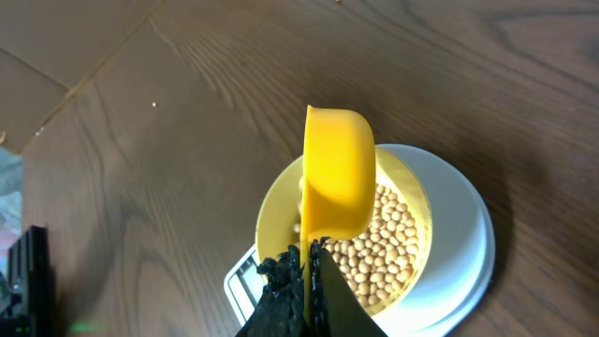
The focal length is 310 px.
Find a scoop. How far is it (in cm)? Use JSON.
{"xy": [340, 167], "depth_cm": 12.8}
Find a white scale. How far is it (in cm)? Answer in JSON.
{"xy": [442, 300], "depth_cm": 19.0}
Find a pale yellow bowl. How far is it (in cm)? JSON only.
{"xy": [279, 214], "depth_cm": 23.7}
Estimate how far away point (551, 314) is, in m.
0.192
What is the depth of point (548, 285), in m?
0.198
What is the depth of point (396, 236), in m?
0.211
